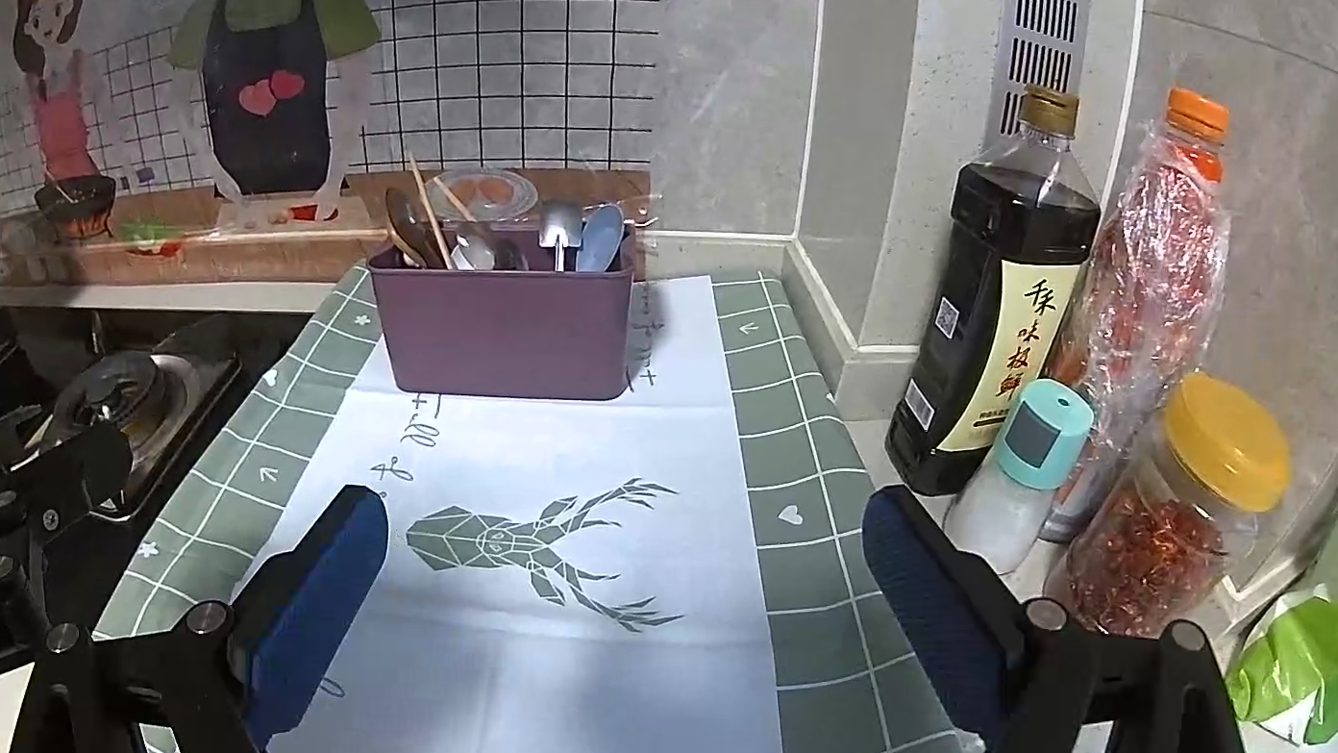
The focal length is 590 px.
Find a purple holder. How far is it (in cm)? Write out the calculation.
Position in the image: (464, 333)
Edges: (379, 310), (629, 314)
Apparent size = √((629 − 379)² + (314 − 310)²) = 250 px
Real size ≈ 18.0 cm
Depth = focal length × real size ÷ apparent size = 590 × 18.0 ÷ 250 = 42.5 cm
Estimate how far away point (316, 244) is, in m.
0.572
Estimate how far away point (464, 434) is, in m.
0.404
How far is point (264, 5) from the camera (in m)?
0.446
